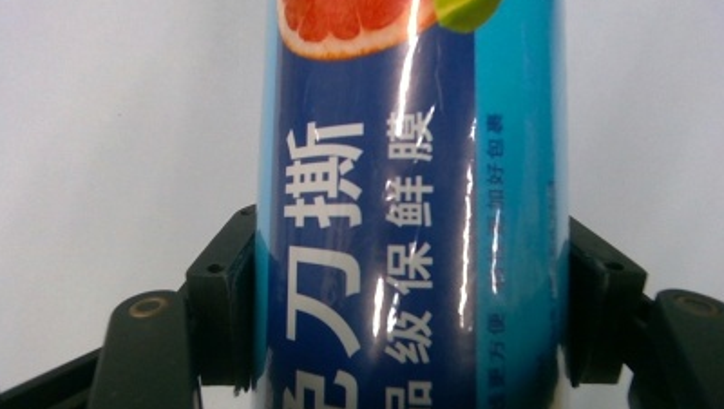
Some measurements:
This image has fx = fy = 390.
[INFO] pixel of the box: [406, 223]
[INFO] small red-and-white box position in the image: no small red-and-white box visible
[INFO] Euclidean the spot at pixel [250, 167]–the spot at pixel [688, 156]: 5.9 inches
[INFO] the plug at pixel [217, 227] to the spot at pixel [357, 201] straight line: no plug visible
